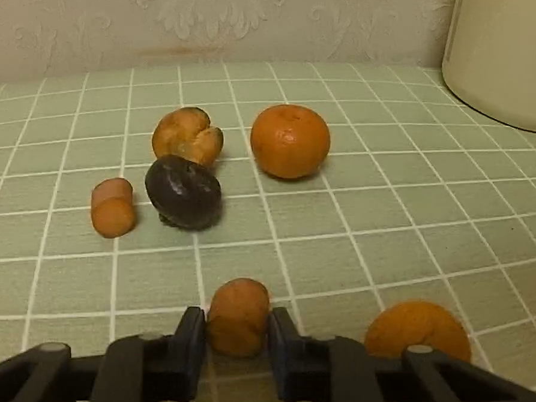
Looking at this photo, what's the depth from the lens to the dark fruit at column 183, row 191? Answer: Looking through the camera, the dark fruit at column 183, row 191 is about 8.0 inches away.
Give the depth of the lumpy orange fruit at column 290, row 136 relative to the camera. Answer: The lumpy orange fruit at column 290, row 136 is at a depth of 9.1 inches.
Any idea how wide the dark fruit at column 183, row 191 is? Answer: The dark fruit at column 183, row 191 is approximately 1.5 inches in width.
